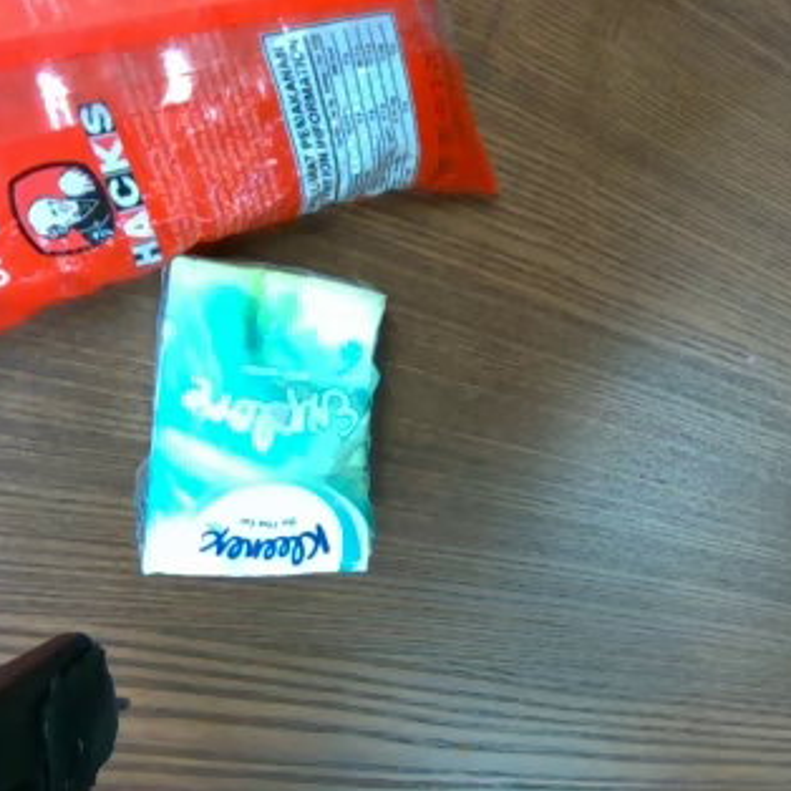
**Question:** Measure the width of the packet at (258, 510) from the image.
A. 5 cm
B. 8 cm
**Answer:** A.

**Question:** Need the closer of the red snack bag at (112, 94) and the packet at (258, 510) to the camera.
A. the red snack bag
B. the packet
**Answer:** A.

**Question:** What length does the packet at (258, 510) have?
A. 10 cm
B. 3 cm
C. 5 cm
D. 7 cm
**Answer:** D.

